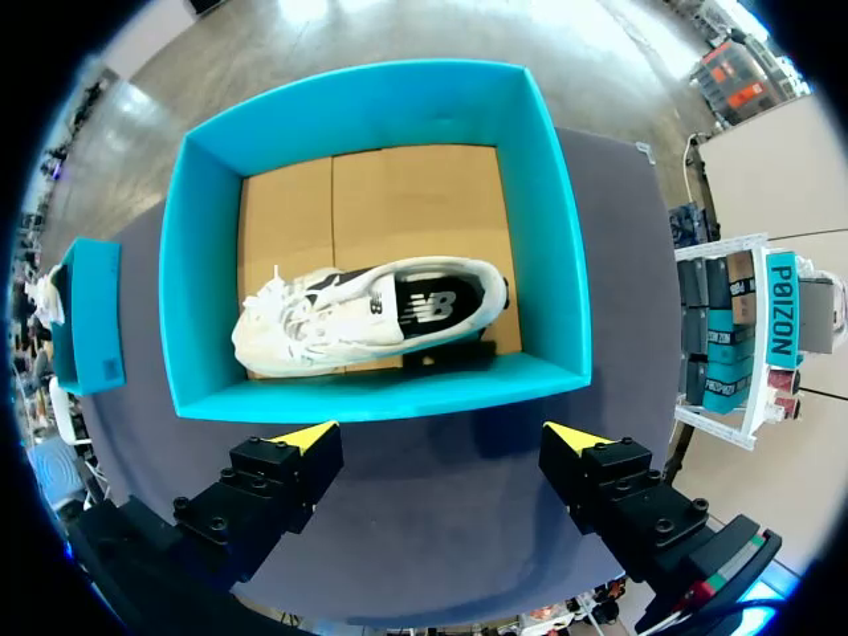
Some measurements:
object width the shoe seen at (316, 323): 70 mm
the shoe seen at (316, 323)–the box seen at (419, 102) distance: 244 mm
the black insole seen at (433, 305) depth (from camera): 267 mm
